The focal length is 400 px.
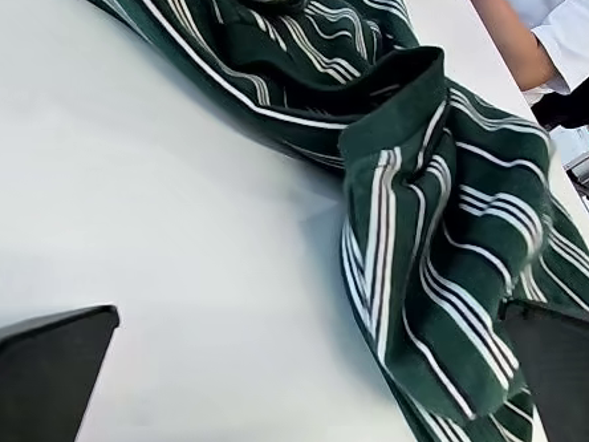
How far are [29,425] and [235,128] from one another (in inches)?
5.37

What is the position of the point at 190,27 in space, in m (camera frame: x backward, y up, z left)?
(-0.175, 0.077, 0.041)

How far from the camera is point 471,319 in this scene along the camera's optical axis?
0.438 ft

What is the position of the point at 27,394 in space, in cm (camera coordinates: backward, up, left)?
(-6.5, -2.8, 4.3)

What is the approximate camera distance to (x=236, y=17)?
195 mm

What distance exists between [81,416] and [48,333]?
0.02 metres

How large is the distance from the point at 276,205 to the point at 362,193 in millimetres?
40

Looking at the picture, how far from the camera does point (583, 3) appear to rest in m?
0.75

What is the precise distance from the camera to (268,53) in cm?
19.0

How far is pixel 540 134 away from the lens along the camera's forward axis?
176 millimetres

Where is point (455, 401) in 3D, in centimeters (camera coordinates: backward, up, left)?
(-12.7, -6.1, -5.4)

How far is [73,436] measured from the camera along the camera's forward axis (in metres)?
0.08

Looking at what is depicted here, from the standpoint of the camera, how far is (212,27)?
0.620ft

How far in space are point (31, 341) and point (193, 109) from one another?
123 mm

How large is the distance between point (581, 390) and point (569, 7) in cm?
93.2

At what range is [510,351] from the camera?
5.06 inches

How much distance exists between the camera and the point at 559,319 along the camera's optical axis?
0.238ft

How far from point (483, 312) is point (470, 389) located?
2.7 cm
